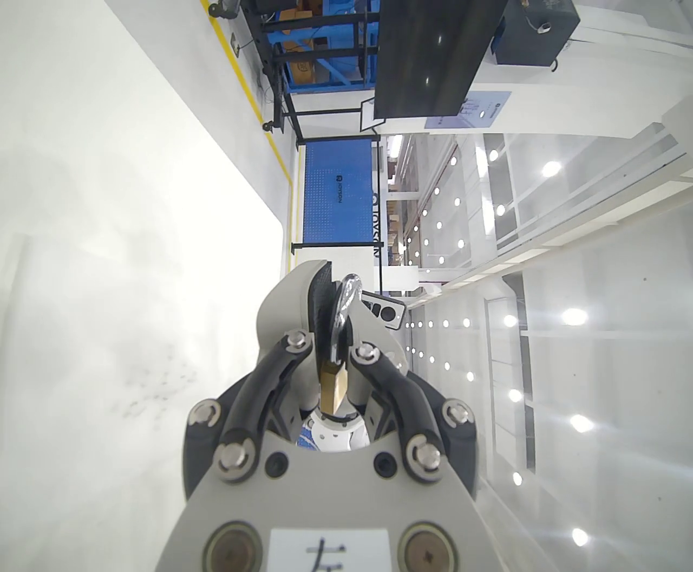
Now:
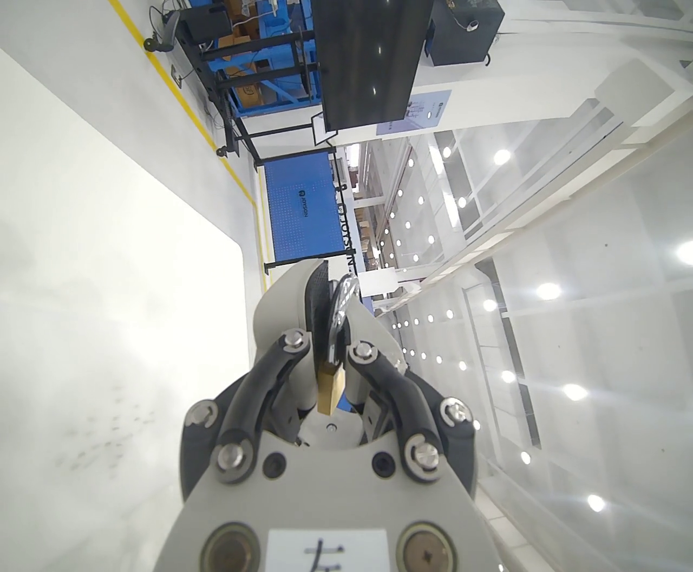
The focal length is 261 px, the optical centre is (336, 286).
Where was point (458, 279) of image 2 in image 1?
[482, 289]
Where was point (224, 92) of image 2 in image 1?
[279, 66]
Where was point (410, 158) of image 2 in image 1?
[453, 157]
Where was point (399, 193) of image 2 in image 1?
[436, 191]
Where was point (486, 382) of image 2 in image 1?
[491, 397]
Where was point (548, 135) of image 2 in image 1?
[604, 154]
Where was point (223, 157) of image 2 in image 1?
[269, 132]
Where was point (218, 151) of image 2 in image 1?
[265, 126]
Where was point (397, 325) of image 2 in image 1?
[411, 324]
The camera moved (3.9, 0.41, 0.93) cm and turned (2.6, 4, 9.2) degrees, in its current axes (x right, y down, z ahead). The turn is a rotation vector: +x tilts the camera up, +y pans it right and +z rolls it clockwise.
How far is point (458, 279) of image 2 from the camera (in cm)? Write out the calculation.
Match in image 1: (482, 289)
Lens distortion: small
With the camera's turn undone = (482, 289) rotated by (-2.6, -4, -9.2) degrees = (459, 279)
Shift in x = 459 - 458 = 1 px, too small to triangulate
Depth ~ 654.2 cm
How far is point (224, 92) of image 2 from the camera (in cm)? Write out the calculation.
Match in image 1: (279, 66)
Lens distortion: too large to triangulate
Depth ~ 216.9 cm
